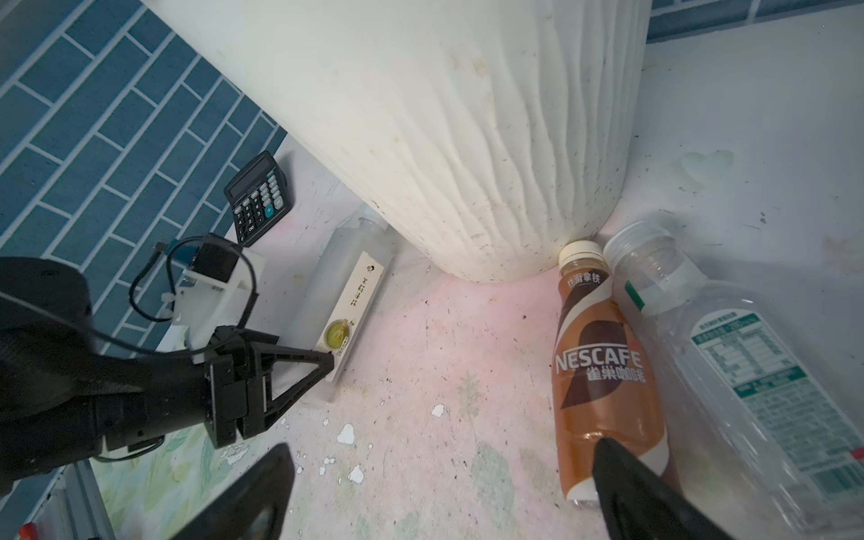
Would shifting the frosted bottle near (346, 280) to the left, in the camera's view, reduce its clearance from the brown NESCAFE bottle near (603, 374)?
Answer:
no
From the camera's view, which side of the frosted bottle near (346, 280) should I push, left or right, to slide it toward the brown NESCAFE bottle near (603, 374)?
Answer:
left
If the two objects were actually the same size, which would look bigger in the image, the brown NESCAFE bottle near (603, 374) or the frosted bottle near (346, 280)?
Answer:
the brown NESCAFE bottle
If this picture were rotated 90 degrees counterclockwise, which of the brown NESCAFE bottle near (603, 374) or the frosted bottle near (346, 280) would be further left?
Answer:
the frosted bottle
